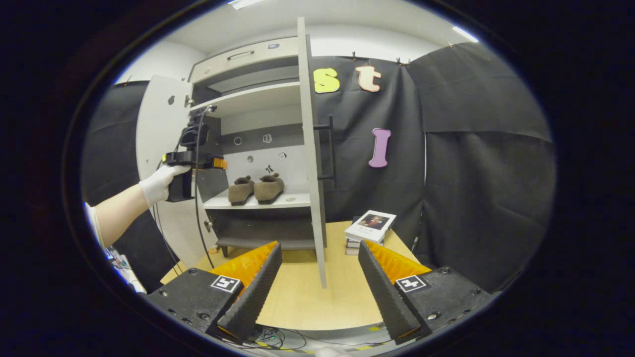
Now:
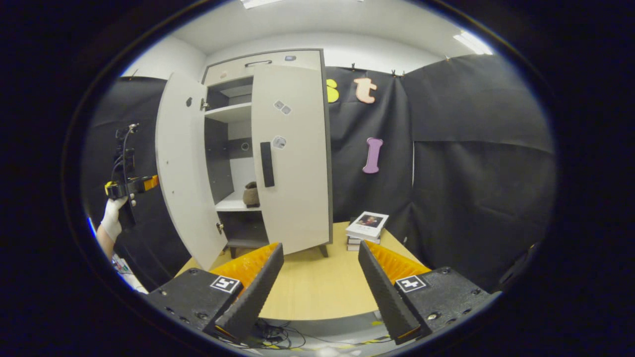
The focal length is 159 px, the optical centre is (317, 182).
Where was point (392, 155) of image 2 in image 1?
[402, 148]
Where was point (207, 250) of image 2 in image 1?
[194, 250]
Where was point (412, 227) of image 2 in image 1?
[423, 228]
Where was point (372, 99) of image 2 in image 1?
[376, 87]
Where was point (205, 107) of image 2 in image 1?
[190, 103]
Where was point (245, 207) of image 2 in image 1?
[230, 205]
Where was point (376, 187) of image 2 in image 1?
[385, 183]
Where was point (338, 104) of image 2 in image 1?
[339, 93]
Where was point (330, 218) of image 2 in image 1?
[322, 216]
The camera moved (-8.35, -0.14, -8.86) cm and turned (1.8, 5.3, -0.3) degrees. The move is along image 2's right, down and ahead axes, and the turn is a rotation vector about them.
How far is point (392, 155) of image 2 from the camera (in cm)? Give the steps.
Same point in image 1: (402, 148)
Lens distortion: too large to triangulate
Depth ≈ 110.7 cm
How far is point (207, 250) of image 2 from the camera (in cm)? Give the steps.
Same point in image 1: (194, 250)
Lens distortion: too large to triangulate
Depth ≈ 42.5 cm
